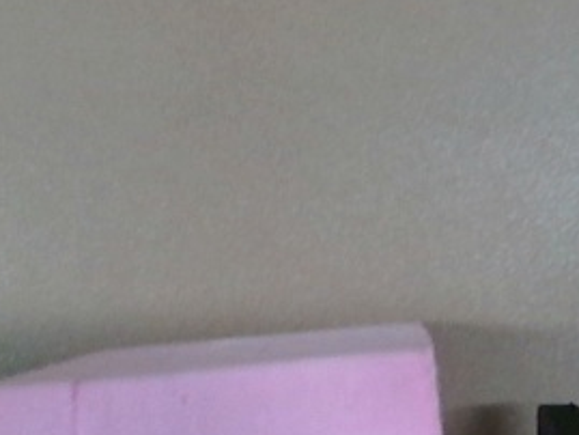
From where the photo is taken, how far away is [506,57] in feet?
0.562

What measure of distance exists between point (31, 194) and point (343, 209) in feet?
0.215

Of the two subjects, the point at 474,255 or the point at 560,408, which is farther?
the point at 474,255

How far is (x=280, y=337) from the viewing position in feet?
0.539

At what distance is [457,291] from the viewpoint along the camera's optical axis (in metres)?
0.169

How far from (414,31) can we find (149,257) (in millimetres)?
73

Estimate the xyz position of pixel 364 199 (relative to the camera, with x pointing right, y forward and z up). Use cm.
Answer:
(1.6, 17.2, 0.4)

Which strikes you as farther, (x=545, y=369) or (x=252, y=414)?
(x=545, y=369)

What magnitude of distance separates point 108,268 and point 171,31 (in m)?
0.052

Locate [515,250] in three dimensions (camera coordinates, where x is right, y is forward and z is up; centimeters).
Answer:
(4.6, 16.8, -0.7)

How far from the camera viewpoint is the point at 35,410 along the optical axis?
0.389 ft

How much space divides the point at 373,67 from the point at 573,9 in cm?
4.5

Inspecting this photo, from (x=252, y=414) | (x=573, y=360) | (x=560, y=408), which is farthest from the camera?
(x=573, y=360)

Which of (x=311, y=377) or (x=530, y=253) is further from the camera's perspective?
(x=530, y=253)

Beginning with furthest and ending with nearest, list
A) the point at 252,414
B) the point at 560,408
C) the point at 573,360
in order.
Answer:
the point at 573,360 > the point at 560,408 > the point at 252,414

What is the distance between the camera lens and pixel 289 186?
174mm

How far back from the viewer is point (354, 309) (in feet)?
0.560

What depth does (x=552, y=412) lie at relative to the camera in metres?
0.144

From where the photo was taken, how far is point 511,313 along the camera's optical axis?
16.7 centimetres

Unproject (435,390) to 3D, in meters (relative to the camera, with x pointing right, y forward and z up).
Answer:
(0.020, 0.116, -0.023)

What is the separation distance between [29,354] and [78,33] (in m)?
0.068

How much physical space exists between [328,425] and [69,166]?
9.1 centimetres

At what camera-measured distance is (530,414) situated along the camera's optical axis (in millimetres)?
166
